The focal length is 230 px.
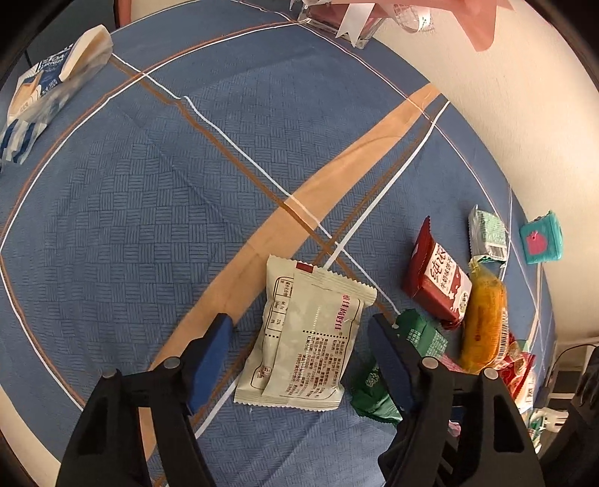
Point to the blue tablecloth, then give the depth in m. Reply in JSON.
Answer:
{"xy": [150, 209], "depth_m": 0.113}

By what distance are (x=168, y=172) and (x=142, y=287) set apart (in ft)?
0.232

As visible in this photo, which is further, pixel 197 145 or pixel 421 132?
pixel 421 132

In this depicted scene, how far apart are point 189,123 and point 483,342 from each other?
0.289 m

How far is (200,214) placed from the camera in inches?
4.82

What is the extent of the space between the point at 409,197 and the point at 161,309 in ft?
0.645

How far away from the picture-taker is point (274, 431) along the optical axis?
0.370 feet

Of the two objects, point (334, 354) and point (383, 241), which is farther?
point (383, 241)

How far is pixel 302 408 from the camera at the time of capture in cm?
11.6

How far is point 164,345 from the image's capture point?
0.104 metres

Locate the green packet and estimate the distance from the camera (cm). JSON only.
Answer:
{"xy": [419, 337], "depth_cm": 12.2}

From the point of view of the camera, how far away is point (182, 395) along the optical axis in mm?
55

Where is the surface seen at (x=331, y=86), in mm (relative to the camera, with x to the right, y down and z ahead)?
(31, -163, 174)

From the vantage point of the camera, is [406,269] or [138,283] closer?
[138,283]

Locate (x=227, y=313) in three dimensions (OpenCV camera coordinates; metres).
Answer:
(-0.039, 0.030, 0.118)

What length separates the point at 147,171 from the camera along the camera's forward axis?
0.378ft

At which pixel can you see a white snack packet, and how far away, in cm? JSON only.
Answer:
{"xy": [310, 337], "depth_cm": 11.2}

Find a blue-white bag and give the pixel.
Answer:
[45,90]

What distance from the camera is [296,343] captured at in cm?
10.9

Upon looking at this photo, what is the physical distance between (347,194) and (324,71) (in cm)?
14.8

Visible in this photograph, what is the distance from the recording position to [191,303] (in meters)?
0.113
